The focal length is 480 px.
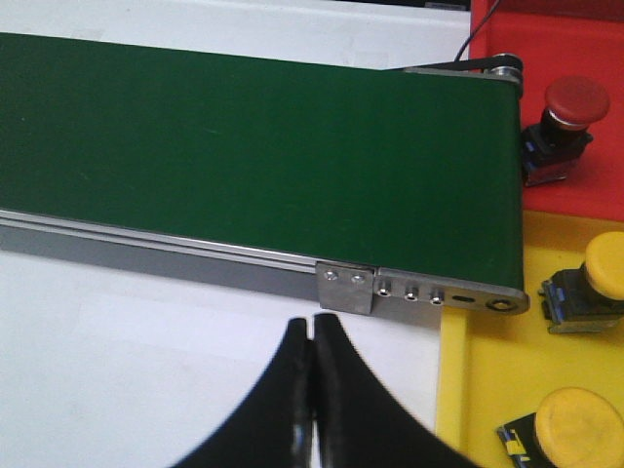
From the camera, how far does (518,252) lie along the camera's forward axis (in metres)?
0.262

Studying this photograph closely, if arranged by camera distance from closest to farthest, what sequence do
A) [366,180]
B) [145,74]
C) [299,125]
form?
[366,180], [299,125], [145,74]

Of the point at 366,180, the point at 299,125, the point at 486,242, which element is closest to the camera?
the point at 486,242

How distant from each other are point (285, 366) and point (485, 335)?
25.4cm

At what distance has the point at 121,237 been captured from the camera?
0.288 meters

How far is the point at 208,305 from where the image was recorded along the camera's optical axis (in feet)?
1.091

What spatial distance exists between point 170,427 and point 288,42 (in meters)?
0.346

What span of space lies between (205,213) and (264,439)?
0.228 metres

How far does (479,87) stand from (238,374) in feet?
0.806

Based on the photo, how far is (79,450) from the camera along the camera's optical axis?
291 millimetres

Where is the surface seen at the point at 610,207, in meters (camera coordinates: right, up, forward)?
(0.197, 0.010, 0.315)

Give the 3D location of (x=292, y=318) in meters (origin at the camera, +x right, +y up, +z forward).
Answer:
(-0.011, -0.065, 0.325)

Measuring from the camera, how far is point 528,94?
1.335 feet

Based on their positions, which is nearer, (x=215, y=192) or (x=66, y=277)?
(x=215, y=192)

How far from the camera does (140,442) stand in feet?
0.956

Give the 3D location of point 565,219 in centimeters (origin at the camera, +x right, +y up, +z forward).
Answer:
(16.9, 0.2, 31.8)

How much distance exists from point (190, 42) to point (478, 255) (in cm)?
35.3

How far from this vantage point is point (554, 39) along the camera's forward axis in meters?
0.438

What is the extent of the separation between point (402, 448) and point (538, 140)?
12.57 inches

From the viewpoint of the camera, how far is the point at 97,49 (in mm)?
361

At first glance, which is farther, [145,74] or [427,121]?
[145,74]

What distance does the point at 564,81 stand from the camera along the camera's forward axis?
1.013 feet
